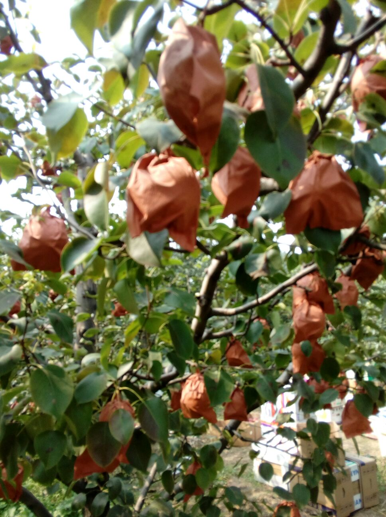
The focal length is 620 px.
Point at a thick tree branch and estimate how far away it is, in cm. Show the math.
Position in the image: (337, 83)
Opposite edges: (308, 143), (370, 12)
Apparent size = √((370 - 308)² + (143 - 12)²) = 145 px
Actual size ≈ 23.7 cm
Distance from the camera = focal length × actual size / apparent size = 620 × 23.7 / 145 = 101.3 cm
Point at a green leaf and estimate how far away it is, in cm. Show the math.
Position in the image: (276, 147)
Opposite edges: (251, 115), (297, 174)
Apparent size = √((297 - 251)² + (174 - 115)²) = 75 px
Actual size ≈ 9.0 cm
Distance from the camera = focal length × actual size / apparent size = 620 × 9.0 / 75 = 74.4 cm
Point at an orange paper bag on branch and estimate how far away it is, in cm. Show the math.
Position in the image: (193, 85)
Opposite edges: (181, 18), (205, 164)
Apparent size = √((205 - 181)² + (164 - 18)²) = 148 px
Actual size ≈ 16.4 cm
Distance from the camera = focal length × actual size / apparent size = 620 × 16.4 / 148 = 68.7 cm
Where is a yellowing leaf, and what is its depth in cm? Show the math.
Position in the image: (68, 135)
Opposite edges: (52, 157), (85, 115)
Apparent size = √((85 - 52)² + (157 - 115)²) = 53 px
Actual size ≈ 7.5 cm
Distance from the camera = focal length × actual size / apparent size = 620 × 7.5 / 53 = 87.7 cm
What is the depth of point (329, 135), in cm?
105.8
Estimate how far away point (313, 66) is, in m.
0.914
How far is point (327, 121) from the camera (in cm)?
103.9
